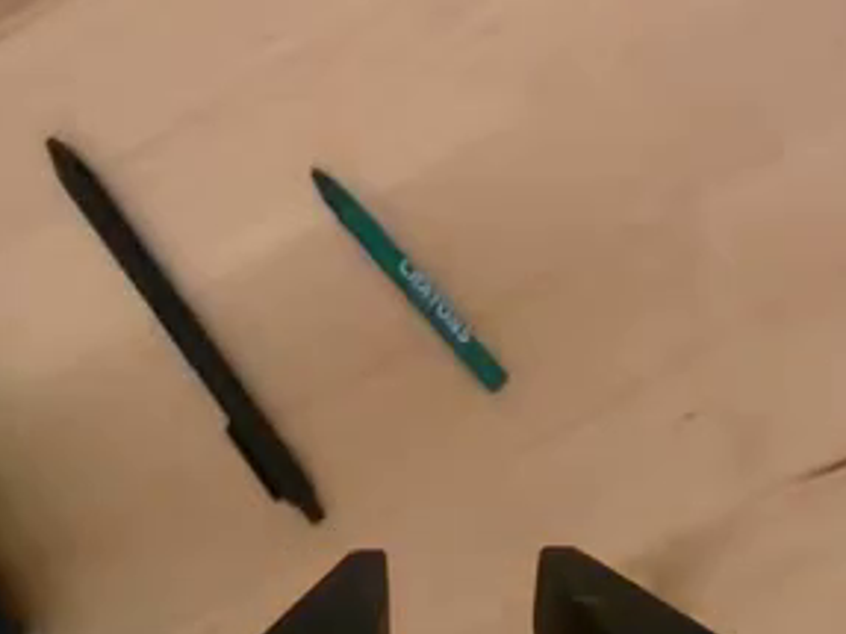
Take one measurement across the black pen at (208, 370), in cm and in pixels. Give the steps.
Real size ≈ 14.9 cm
Edges: (47, 140), (316, 524)
Size in the image = √((316 - 47)² + (524 - 140)²) = 469 px
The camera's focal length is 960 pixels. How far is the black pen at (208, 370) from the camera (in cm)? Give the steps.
Depth = focal length · real size / size in the image = 960 · 14.9 / 469 = 30.5 cm
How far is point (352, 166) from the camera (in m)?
0.298
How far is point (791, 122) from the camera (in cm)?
28.9
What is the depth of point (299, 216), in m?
0.302
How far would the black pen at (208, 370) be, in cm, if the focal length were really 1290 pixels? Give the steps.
Depth = focal length · real size / size in the image = 1290 · 14.9 / 469 = 41.0 cm
